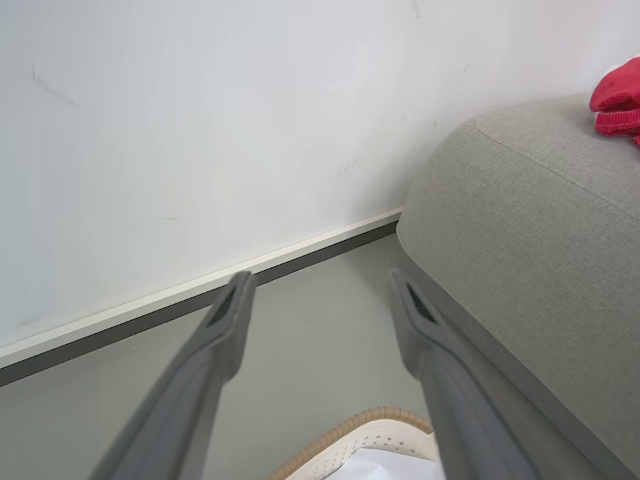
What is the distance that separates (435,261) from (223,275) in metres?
0.344

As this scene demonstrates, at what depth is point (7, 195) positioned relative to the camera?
309 millimetres

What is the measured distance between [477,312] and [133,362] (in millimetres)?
524

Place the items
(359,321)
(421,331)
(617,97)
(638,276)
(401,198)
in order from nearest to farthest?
1. (421,331)
2. (638,276)
3. (617,97)
4. (359,321)
5. (401,198)

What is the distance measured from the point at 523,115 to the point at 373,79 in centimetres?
21.3

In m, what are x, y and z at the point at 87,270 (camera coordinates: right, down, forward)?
(-0.299, 0.039, 0.405)

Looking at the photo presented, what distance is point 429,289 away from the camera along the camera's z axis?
1.845 ft

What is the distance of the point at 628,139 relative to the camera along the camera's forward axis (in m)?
0.389

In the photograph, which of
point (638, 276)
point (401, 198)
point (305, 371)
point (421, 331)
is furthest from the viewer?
point (401, 198)

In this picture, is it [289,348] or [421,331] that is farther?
[289,348]

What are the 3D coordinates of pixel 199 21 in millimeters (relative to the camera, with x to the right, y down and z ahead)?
(-118, -214, 318)

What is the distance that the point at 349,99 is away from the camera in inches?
18.78

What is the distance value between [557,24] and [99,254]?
0.896m

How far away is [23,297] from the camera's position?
0.377 m

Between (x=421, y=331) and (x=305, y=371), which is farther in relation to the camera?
(x=305, y=371)

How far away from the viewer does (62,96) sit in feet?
0.953

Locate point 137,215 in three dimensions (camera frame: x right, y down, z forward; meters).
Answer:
(-0.228, -0.031, 0.401)

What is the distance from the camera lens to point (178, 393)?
0.211ft

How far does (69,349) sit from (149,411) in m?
0.535

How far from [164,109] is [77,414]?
41.8cm

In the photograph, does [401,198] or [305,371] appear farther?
[401,198]

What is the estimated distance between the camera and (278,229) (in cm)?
56.0

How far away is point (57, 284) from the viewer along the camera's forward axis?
393 mm
